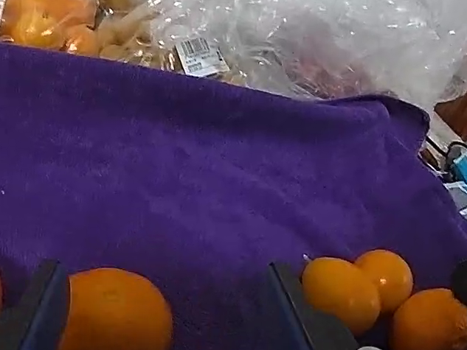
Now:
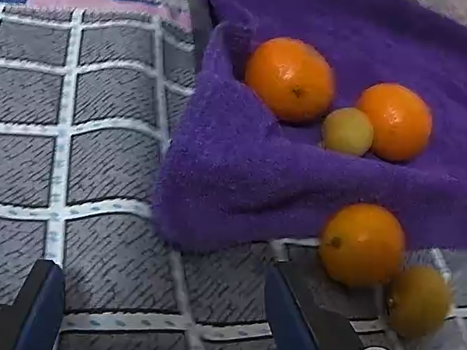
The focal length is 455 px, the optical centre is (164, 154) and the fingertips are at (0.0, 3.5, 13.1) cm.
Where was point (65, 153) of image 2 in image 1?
out of view
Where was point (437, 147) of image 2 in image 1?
[224, 328]
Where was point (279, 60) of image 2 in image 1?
out of view
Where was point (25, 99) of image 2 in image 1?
out of view
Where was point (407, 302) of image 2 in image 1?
out of view
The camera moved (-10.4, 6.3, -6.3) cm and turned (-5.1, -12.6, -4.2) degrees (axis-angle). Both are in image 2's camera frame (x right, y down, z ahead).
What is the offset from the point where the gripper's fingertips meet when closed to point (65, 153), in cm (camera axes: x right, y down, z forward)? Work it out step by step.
Match in image 1: out of view, so can't triangulate
Depth ≈ 16.4 cm
Right of the camera = (x − centre x) × depth / focal length = (65 − 164) × 16.4 / 455 = -3.6 cm
Down from the camera = (y − centre y) × depth / focal length = (153 − 154) × 16.4 / 455 = 0.0 cm
Offset = (right, down, depth) − fingertips = (-3.6, 0.0, 16.4) − (0.0, 3.5, 13.1) = (-3.6, -3.5, 3.3) cm
Between the fingers? no
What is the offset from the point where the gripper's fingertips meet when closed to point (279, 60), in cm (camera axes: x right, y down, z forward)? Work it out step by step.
Match in image 1: out of view, so can't triangulate
Depth ≈ 19.0 cm
Right of the camera ≈ 5.0 cm
Down from the camera ≈ -4.1 cm
Offset = (right, down, depth) − fingertips = (5.0, -4.1, 19.0) − (0.0, 3.5, 13.1) = (5.0, -7.6, 5.9) cm
Between the fingers? no
